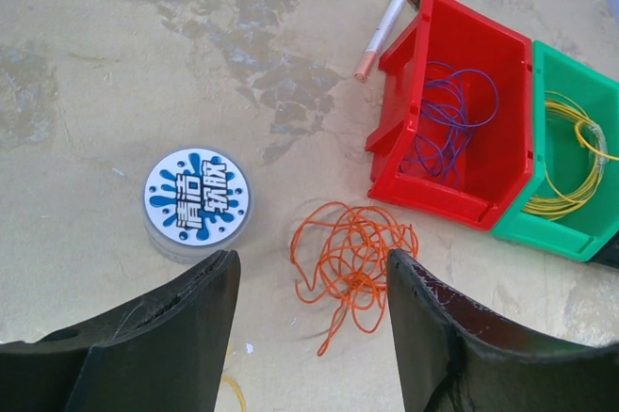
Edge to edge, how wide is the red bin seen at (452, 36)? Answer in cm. 13.6cm
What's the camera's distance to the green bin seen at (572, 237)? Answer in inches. 14.8in
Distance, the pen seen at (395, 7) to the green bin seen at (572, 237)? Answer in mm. 284mm
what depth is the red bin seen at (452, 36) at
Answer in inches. 14.8in
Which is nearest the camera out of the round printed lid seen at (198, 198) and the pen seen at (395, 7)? the round printed lid
